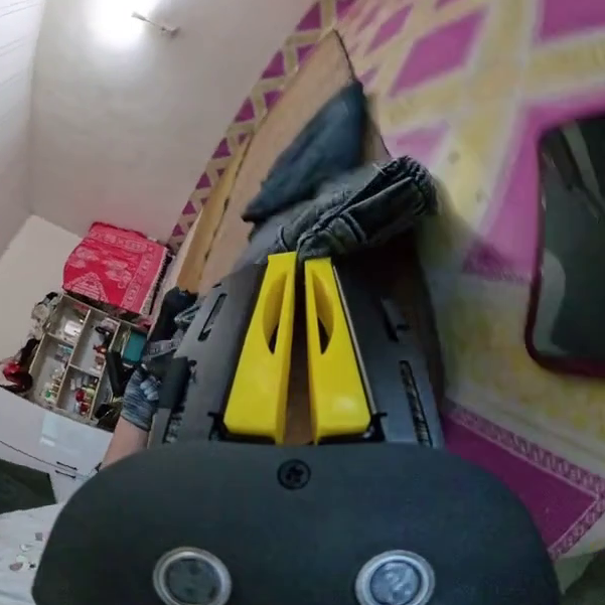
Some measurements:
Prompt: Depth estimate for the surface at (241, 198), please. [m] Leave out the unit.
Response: 1.13

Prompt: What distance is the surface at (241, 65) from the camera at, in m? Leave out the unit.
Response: 1.47

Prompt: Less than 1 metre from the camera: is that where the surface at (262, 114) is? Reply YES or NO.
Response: NO

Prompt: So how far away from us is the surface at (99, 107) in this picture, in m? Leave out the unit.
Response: 1.68

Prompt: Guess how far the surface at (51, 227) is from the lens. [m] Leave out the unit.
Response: 2.85

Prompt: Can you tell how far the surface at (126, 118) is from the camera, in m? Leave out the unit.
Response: 1.80

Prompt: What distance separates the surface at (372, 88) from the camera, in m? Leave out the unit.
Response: 0.48

